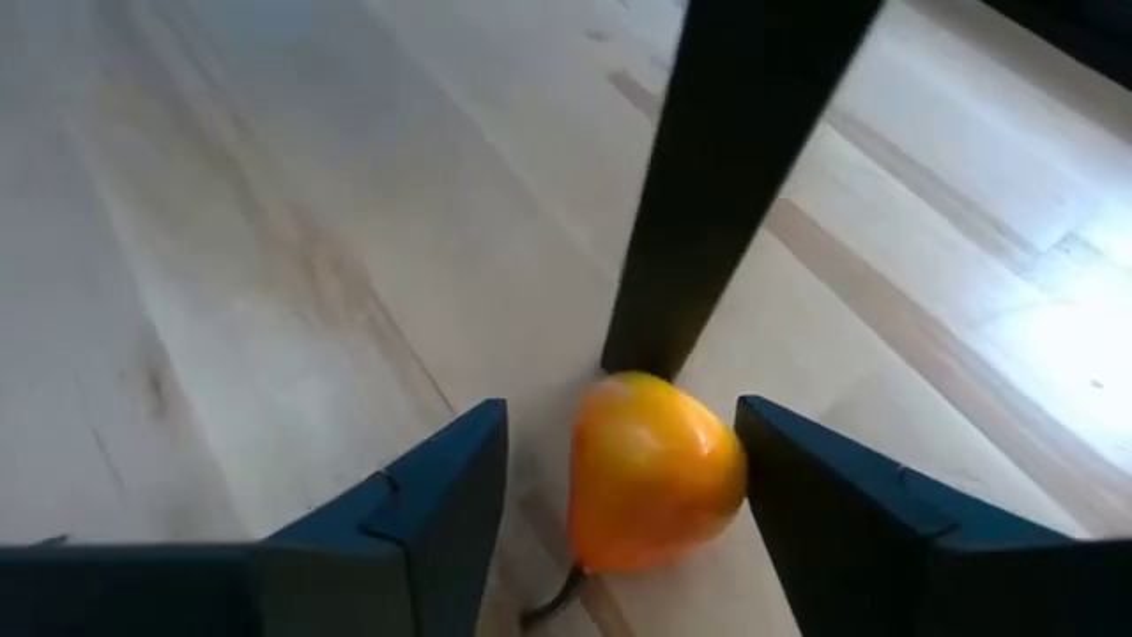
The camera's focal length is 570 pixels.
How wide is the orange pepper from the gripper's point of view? approximately 1.1 inches
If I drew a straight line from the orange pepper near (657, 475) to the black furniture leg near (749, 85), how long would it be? approximately 2.3 inches
